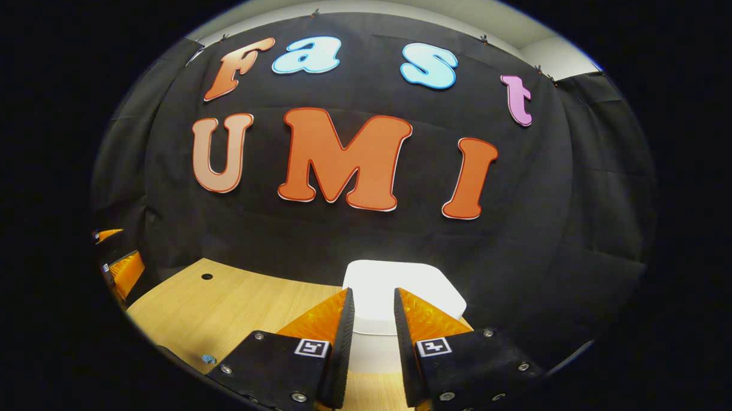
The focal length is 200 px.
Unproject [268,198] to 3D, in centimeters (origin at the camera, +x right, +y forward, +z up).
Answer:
(-30.3, 53.7, 2.4)

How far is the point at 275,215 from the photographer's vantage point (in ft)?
1.82

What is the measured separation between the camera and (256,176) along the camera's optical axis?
51.3 cm

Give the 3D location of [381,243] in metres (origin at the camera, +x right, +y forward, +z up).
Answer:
(0.051, 0.604, -0.138)

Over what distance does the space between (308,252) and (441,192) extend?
48.6 cm

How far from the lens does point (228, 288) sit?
489mm

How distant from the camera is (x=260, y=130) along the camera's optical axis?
0.47 m

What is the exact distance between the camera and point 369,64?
433 millimetres

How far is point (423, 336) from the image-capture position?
76 mm

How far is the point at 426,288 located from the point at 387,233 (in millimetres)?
298

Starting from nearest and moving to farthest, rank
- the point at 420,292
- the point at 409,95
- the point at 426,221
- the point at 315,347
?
the point at 315,347
the point at 420,292
the point at 409,95
the point at 426,221

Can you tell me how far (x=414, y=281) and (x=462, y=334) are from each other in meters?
0.29

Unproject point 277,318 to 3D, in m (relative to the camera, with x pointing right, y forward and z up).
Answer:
(-0.264, 0.427, -0.378)

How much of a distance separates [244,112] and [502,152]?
888mm

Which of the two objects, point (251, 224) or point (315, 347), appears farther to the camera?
point (251, 224)

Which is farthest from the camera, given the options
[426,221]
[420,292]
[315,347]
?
[426,221]

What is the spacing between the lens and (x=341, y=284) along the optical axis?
0.66 metres

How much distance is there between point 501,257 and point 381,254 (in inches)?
21.30

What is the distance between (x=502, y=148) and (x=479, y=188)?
20.5cm

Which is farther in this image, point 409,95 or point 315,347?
point 409,95

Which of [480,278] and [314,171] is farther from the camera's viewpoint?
[480,278]

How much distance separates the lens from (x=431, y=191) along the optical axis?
0.56 metres

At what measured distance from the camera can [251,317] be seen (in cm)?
39.3
